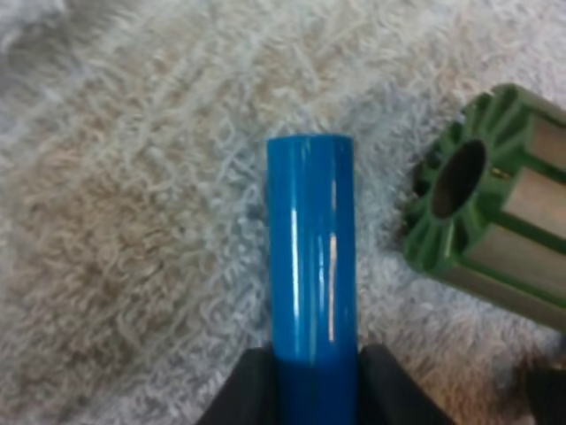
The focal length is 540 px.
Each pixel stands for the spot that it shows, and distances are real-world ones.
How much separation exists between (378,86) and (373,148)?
0.014 meters

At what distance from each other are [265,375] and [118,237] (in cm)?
4.7

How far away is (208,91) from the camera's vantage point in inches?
4.45

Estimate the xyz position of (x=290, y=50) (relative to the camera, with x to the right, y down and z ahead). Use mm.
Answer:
(-1, -37, 116)

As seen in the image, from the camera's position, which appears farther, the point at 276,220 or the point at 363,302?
the point at 363,302

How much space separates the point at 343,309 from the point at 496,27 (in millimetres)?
79

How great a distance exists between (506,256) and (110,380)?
8.2 centimetres

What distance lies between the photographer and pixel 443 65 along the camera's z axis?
4.84 inches

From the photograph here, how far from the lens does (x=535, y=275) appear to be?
98 mm

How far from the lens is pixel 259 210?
0.117 metres

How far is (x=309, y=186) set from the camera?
0.089 m

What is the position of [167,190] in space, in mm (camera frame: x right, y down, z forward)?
(-26, -7, 113)

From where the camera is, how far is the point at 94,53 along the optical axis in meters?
0.108

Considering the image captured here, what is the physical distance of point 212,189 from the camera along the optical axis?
0.376 feet

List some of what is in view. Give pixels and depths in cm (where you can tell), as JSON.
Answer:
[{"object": "glossy bright blue cylinder", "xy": [312, 257], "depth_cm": 8.9}, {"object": "green slotted ring", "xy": [482, 229]}, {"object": "white towelling mat", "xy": [133, 176], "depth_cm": 11.1}]

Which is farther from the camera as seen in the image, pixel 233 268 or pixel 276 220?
pixel 233 268

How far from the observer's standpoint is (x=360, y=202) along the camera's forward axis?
12.1cm
